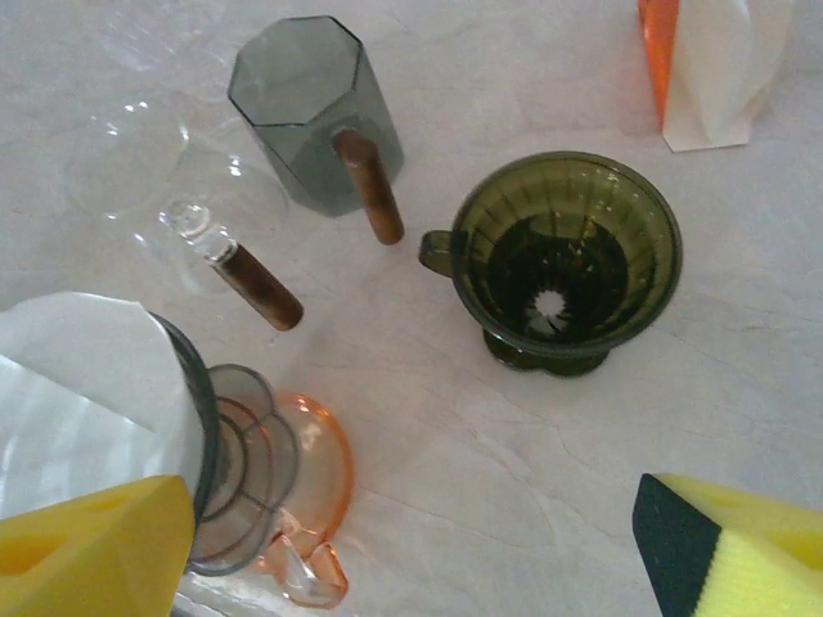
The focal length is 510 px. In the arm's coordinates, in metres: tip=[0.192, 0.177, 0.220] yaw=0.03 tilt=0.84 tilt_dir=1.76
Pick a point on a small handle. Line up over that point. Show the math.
Small handle: at (313, 577)
Going straight down, the gripper lands at: (479, 501)
Gap right in the picture ≈ -0.074 m
Gap up in the picture ≈ -0.032 m
Picture right, in the arm's axes = (cos(yaw), sin(yaw)) = (cos(0.03), sin(0.03)) = (1.000, 0.030)
Picture up, in the arm's axes = (-sin(yaw), cos(yaw)) = (-0.030, 1.000)
Move = gap right * picture right + gap up * picture up = -0.074 * (1.000, 0.030) + (-0.032) * (-0.030, 1.000) = (-0.073, -0.034) m
Goal = tip + move = (0.192, 0.177) + (-0.073, -0.034) = (0.119, 0.143) m
Length of the move = sqrt((-0.073)^2 + (-0.034)^2) = 0.081 m
Lined up before moving (within 0.02 m)? 0.081 >= 0.02, so no
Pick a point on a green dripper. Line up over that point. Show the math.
Green dripper: at (567, 257)
Going straight down, the gripper lands at: (479, 501)
Gap right in the picture ≈ 0.060 m
Gap up in the picture ≈ 0.131 m
Picture right, in the arm's axes = (cos(yaw), sin(yaw)) = (cos(0.03), sin(0.03)) = (1.000, 0.030)
Picture up, in the arm's axes = (-sin(yaw), cos(yaw)) = (-0.030, 1.000)
Move = gap right * picture right + gap up * picture up = 0.060 * (1.000, 0.030) + 0.131 * (-0.030, 1.000) = (0.056, 0.133) m
Goal = tip + move = (0.192, 0.177) + (0.056, 0.133) = (0.248, 0.310) m
Length of the move = sqrt(0.056^2 + 0.133^2) = 0.144 m
Lined up before moving (within 0.02 m)? 0.144 >= 0.02, so no
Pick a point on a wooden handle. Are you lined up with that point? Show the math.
Wooden handle: at (370, 188)
Going straight down, the gripper lands at: (479, 501)
Gap right in the picture ≈ -0.045 m
Gap up in the picture ≈ 0.162 m
Picture right, in the arm's axes = (cos(yaw), sin(yaw)) = (cos(0.03), sin(0.03)) = (1.000, 0.030)
Picture up, in the arm's axes = (-sin(yaw), cos(yaw)) = (-0.030, 1.000)
Move = gap right * picture right + gap up * picture up = -0.045 * (1.000, 0.030) + 0.162 * (-0.030, 1.000) = (-0.050, 0.161) m
Goal = tip + move = (0.192, 0.177) + (-0.050, 0.161) = (0.142, 0.338) m
Length of the move = sqrt((-0.050)^2 + 0.161^2) = 0.169 m
Lined up (within 0.02 m)? 0.169 >= 0.02, so no
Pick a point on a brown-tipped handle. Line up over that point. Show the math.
Brown-tipped handle: at (262, 289)
Going straight down, the gripper lands at: (479, 501)
Gap right in the picture ≈ -0.111 m
Gap up in the picture ≈ 0.112 m
Picture right, in the arm's axes = (cos(yaw), sin(yaw)) = (cos(0.03), sin(0.03)) = (1.000, 0.030)
Picture up, in the arm's axes = (-sin(yaw), cos(yaw)) = (-0.030, 1.000)
Move = gap right * picture right + gap up * picture up = -0.111 * (1.000, 0.030) + 0.112 * (-0.030, 1.000) = (-0.114, 0.109) m
Goal = tip + move = (0.192, 0.177) + (-0.114, 0.109) = (0.078, 0.286) m
Length of the move = sqrt((-0.114)^2 + 0.109^2) = 0.158 m
Lined up before moving (within 0.02 m)? 0.158 >= 0.02, so no
